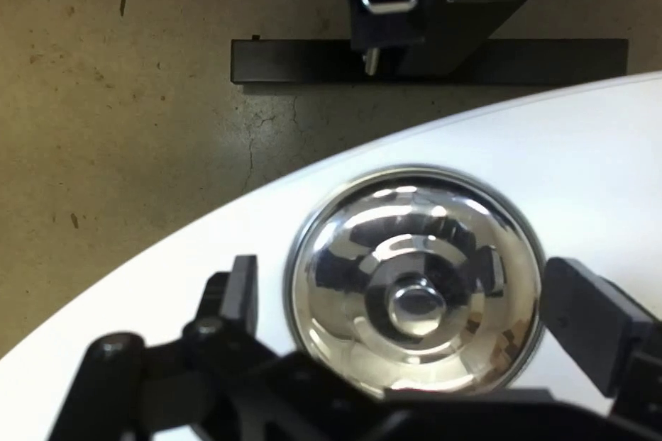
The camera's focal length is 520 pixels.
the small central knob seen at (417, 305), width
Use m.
0.019 metres
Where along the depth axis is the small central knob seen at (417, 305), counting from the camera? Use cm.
18.0 centimetres
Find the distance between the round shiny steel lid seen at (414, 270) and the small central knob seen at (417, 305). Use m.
0.012 metres
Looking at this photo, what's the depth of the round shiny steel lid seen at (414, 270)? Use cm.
17.9 centimetres
